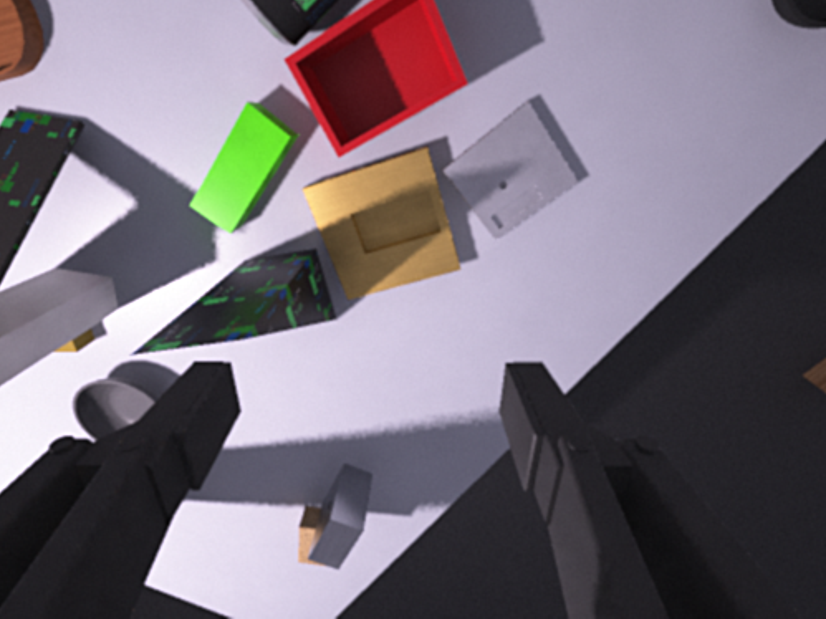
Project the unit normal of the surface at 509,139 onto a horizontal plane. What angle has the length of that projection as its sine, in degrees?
0

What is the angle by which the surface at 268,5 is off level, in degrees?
24

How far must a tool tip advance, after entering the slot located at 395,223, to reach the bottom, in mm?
9

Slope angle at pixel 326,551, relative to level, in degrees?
0

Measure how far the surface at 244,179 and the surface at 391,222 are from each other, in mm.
116

